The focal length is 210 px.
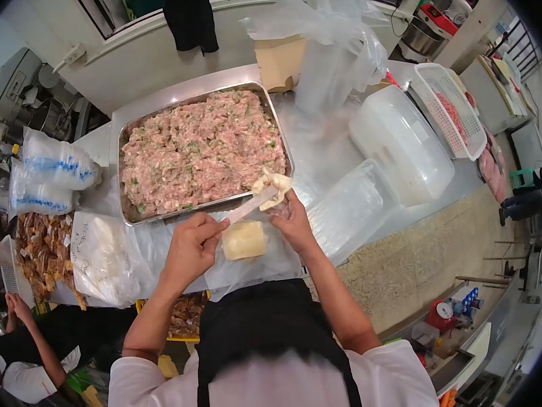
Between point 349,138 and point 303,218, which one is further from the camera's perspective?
point 349,138

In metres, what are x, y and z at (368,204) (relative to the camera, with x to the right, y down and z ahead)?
(0.298, 0.002, 0.584)

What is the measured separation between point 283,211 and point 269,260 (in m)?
0.17

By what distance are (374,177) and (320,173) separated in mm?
170

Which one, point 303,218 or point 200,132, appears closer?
point 303,218

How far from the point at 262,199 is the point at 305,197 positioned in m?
0.23

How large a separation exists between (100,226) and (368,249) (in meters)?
1.65

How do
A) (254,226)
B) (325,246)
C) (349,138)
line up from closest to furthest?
(254,226) → (325,246) → (349,138)

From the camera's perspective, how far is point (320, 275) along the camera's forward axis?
36.9 centimetres

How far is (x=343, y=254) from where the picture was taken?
1.775 ft

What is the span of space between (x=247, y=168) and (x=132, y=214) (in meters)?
0.36

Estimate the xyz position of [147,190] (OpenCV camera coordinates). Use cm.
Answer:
(-31.5, -3.3, 46.5)

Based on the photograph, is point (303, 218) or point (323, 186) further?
point (323, 186)

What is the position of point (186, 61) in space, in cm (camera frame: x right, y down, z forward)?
(-55.8, -97.0, 108.3)

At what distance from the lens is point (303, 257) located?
0.38m

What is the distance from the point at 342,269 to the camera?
1.49 meters

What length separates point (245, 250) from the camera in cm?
47.5

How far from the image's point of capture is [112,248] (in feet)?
1.36

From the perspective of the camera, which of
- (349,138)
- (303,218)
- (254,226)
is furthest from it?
(349,138)

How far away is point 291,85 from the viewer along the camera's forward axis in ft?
1.94

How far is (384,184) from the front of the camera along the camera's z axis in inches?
21.92

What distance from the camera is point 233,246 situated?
476 millimetres

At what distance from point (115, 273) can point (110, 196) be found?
243 millimetres
